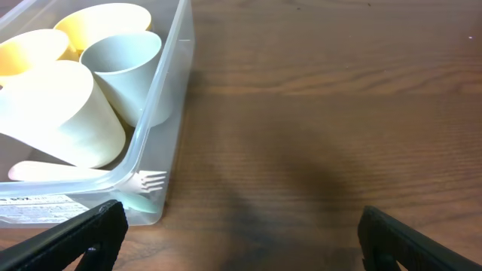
- closest to fingertips? the white fork at (x=28, y=170) / the yellow bowl at (x=102, y=21)
= white fork
